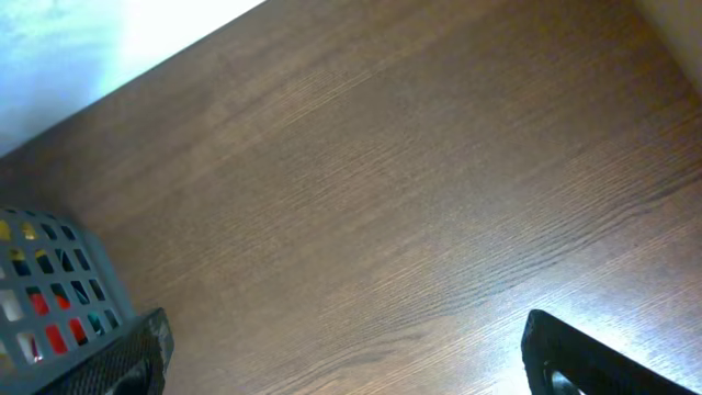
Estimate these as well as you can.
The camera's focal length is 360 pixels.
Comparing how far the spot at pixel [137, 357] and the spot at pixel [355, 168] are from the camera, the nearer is the spot at pixel [137, 357].
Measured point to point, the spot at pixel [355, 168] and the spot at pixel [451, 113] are 0.120 m apart.
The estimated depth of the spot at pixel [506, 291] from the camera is 0.367 m.
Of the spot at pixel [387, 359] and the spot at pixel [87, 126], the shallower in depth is the spot at pixel [387, 359].
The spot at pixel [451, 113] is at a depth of 0.387 m.
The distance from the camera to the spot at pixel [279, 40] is 0.415 m.
